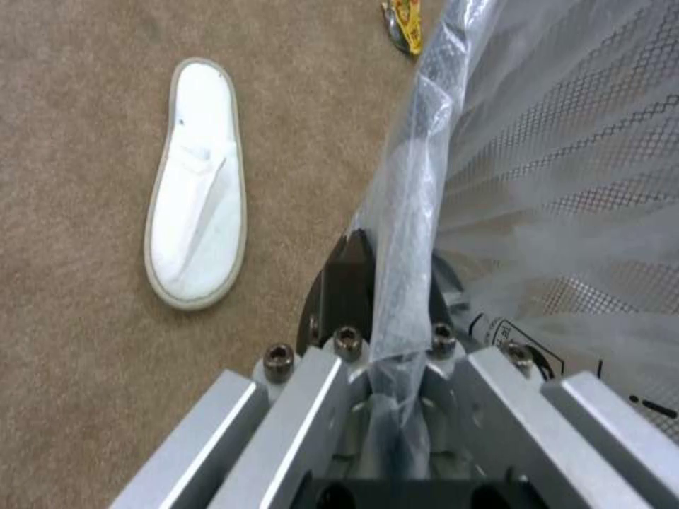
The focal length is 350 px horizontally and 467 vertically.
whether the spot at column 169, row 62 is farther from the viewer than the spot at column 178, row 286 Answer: yes
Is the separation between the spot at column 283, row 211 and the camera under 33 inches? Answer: yes
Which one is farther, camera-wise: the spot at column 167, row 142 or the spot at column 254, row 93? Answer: spot at column 254, row 93
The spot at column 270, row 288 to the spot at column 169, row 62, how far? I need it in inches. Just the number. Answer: 11.0
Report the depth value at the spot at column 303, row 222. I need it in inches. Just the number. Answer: 18.1
